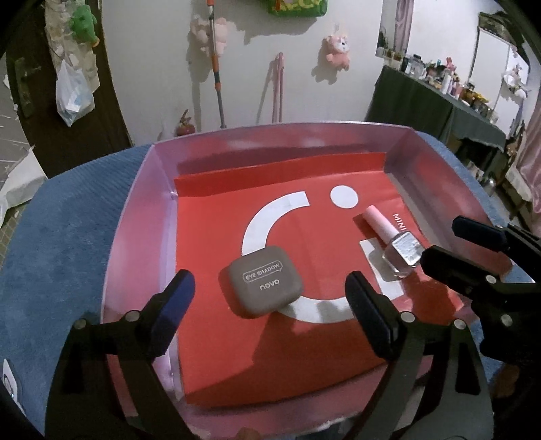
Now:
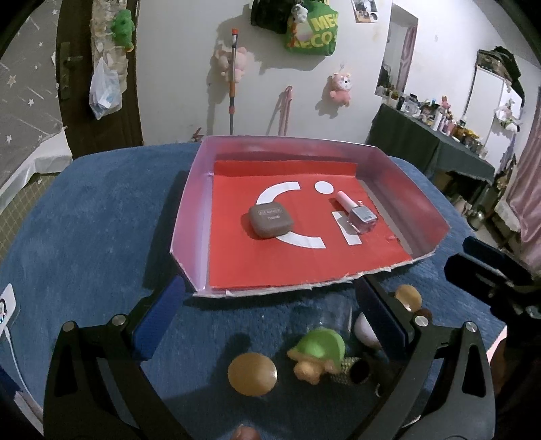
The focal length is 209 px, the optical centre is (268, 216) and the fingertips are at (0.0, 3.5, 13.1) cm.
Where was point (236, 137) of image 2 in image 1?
[206, 135]
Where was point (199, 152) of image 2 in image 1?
[143, 171]
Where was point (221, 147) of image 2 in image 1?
[185, 153]
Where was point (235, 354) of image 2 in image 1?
out of view
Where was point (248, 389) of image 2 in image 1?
out of view
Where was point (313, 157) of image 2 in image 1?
[324, 149]
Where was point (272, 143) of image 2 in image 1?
[261, 134]
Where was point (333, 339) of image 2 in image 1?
out of view
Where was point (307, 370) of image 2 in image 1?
out of view
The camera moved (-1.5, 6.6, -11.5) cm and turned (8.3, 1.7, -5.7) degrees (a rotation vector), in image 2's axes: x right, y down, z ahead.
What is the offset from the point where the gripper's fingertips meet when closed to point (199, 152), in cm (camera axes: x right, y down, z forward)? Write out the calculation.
Match in image 1: (143, 171)
Lens distortion: too large to triangulate
Depth: about 26.4 cm
Right of the camera: about -9.3 cm
Down from the camera: about -8.6 cm
Offset = (right, down, depth) - fingertips = (-9.3, -8.6, 26.4) - (0.0, 3.5, 13.1) = (-9.3, -12.1, 13.3) cm
Would the fingertips close on that exact spot? no
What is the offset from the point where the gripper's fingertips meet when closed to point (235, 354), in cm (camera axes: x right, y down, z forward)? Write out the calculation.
Match in image 1: out of view, so can't triangulate
Depth: about 14.9 cm
Right of the camera: about -2.8 cm
Down from the camera: about 11.9 cm
Offset = (right, down, depth) - fingertips = (-2.8, 11.9, 14.9) - (0.0, 3.5, 13.1) = (-2.8, 8.4, 1.8) cm
Would the fingertips close on that exact spot? no
